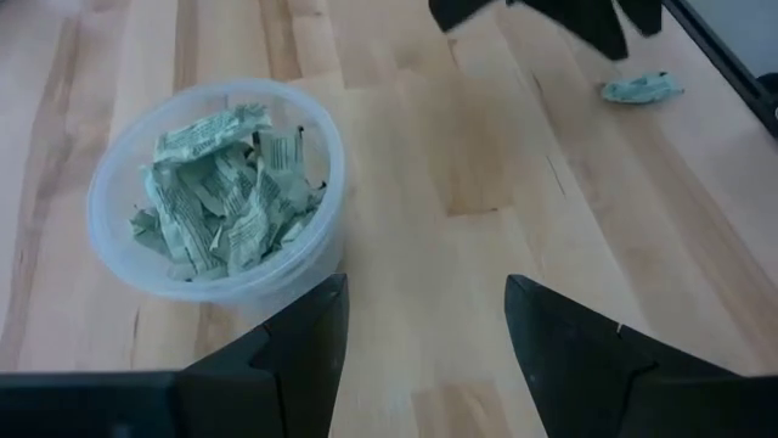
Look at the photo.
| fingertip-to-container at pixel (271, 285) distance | 0.07 m. |
